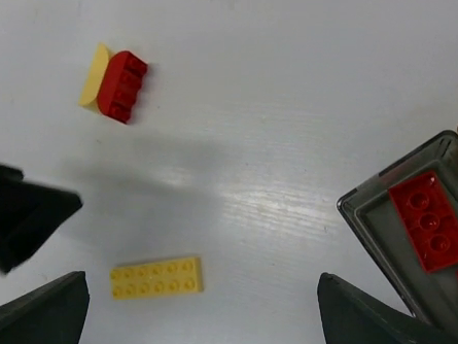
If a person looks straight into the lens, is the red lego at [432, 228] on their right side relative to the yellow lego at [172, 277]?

no

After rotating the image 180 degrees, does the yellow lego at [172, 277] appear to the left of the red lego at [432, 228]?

no

